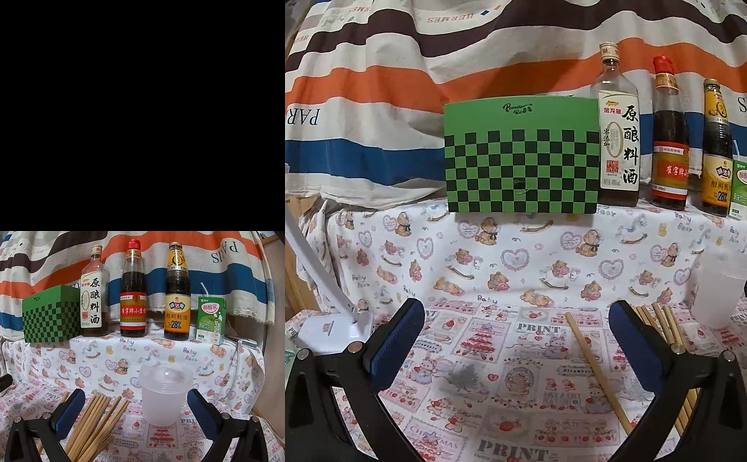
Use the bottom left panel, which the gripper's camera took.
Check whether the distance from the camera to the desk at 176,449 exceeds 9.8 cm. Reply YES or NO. YES.
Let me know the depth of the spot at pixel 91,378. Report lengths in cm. 28.2 cm, roughly.
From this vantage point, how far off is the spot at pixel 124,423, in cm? 20.5 cm or so.
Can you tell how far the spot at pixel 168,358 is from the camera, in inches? Close to 10.1 in.
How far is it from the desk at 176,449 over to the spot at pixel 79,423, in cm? approx 18.8 cm
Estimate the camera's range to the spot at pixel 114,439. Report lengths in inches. Depth: 6.3 in.
